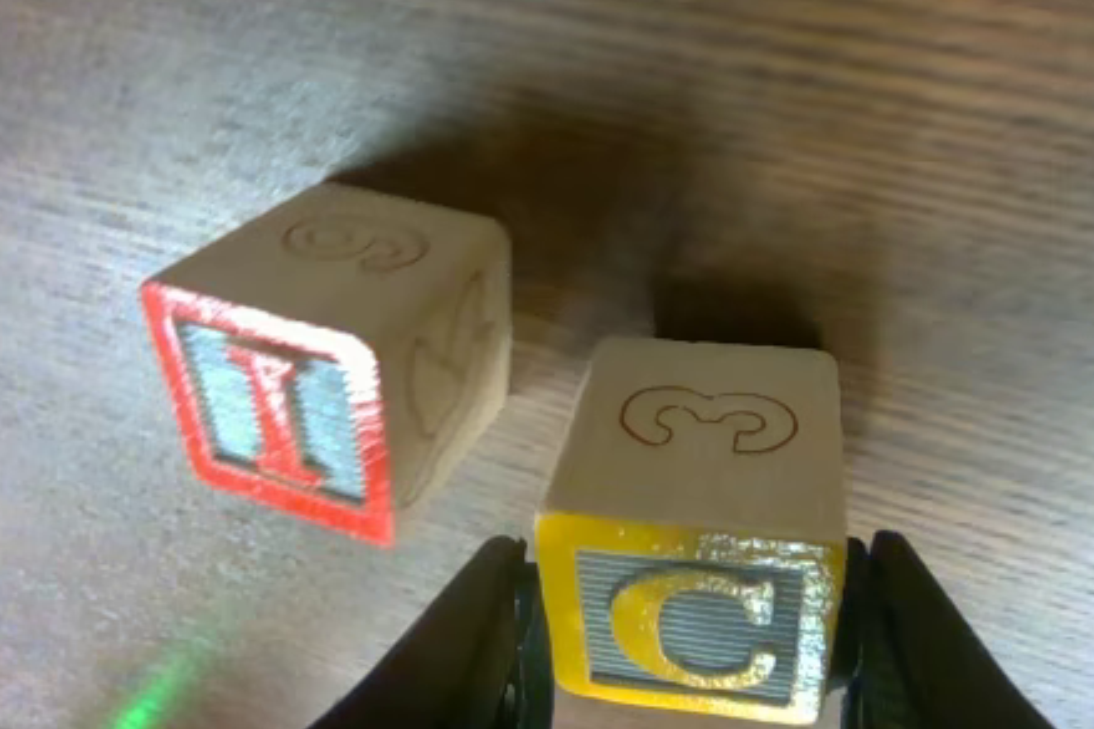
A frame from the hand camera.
From the lens, the block at pixel (331,319) is about 8.4 cm away.
To grasp the block at pixel (331,319), the gripper must open about 4.4 cm.
